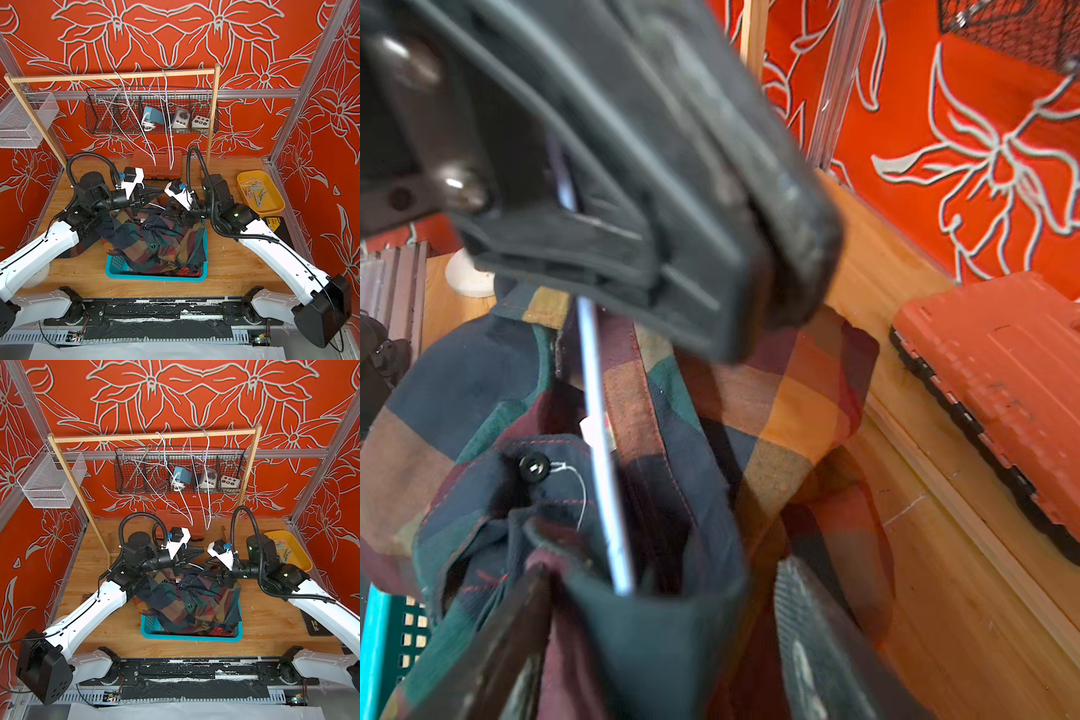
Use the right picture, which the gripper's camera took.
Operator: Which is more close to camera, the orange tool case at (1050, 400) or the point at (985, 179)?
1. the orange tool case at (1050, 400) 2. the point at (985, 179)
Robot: 1
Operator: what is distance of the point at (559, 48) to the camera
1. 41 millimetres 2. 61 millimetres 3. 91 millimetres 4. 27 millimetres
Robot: 1
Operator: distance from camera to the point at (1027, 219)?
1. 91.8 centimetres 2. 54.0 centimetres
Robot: 2
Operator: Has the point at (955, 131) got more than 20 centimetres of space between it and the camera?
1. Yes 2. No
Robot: 1
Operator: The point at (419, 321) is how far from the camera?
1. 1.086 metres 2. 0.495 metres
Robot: 2
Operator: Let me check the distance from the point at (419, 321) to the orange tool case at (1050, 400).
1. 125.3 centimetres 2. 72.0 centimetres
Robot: 2
